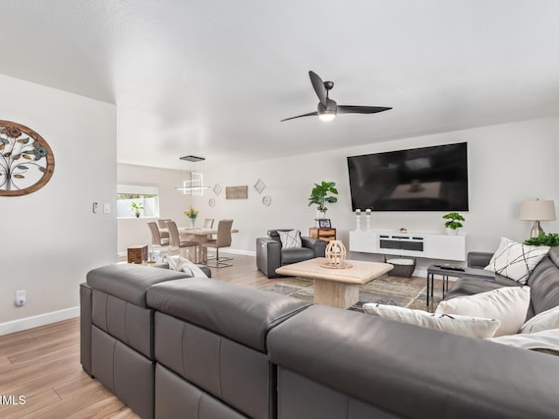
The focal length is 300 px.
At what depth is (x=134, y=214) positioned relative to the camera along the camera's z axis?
7801mm

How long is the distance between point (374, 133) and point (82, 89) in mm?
4096

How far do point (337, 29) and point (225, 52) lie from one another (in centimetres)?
87

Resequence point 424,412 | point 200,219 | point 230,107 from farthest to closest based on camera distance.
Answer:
point 200,219
point 230,107
point 424,412

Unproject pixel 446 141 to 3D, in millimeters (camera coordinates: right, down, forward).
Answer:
(2745, -1116, 5021)

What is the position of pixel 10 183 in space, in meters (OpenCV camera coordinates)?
(-2.55, -0.24, 2.75)

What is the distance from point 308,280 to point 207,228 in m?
3.74

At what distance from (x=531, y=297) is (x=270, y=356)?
242 cm

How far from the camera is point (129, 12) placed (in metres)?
1.85

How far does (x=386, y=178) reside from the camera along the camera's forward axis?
5.39 m

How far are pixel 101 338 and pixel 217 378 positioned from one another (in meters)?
1.10

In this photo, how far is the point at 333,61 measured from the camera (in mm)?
2524

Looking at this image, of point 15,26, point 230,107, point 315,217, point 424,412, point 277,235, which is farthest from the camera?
point 315,217

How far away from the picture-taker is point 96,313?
1.88 meters

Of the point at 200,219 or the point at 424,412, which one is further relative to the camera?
the point at 200,219

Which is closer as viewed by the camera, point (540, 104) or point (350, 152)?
point (540, 104)

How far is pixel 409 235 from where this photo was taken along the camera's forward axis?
197 inches

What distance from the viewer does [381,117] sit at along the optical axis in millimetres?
4097

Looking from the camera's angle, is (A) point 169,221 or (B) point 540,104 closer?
(B) point 540,104

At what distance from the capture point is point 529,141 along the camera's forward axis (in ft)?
14.4

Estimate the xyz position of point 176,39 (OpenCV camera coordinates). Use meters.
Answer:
(-0.75, -1.24, 2.16)

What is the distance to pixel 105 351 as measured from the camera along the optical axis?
1.79m

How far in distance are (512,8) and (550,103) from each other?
2477 millimetres
